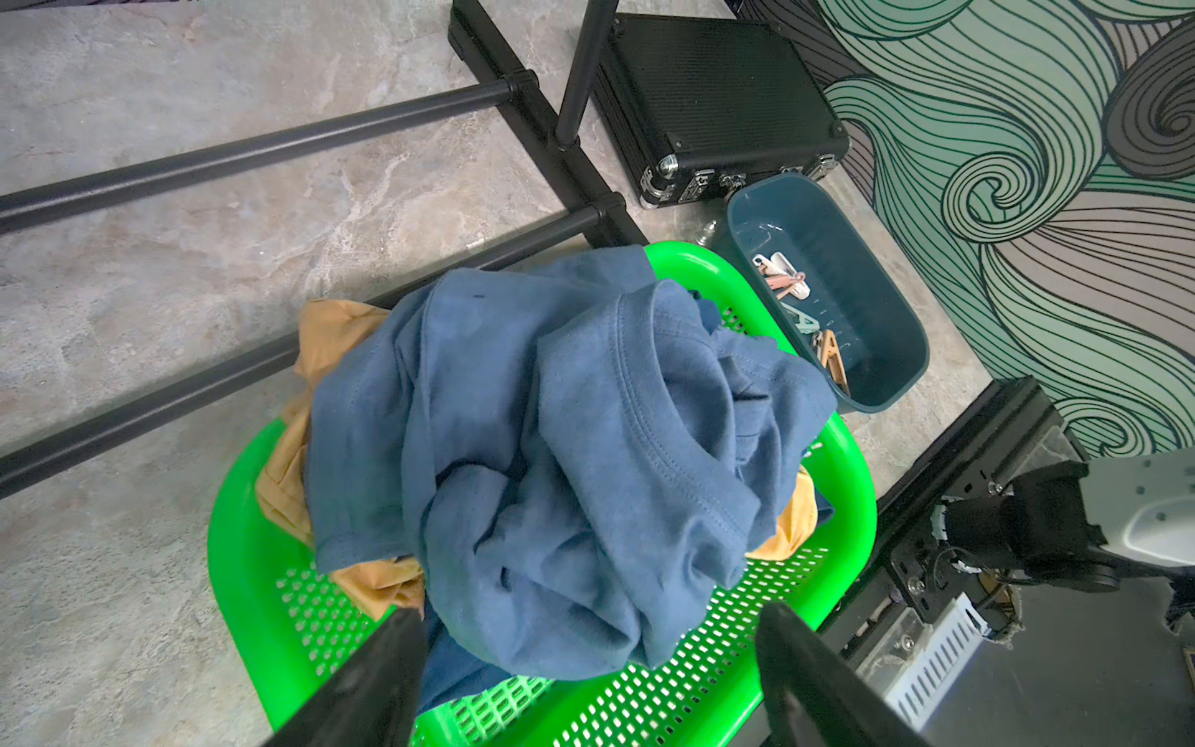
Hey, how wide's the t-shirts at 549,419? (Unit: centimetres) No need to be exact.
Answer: 21 cm.
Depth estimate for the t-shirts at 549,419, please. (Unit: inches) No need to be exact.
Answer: 8 in.
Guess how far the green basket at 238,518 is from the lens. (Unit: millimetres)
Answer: 203 mm.
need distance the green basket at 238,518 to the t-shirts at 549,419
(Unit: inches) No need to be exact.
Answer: 6 in.
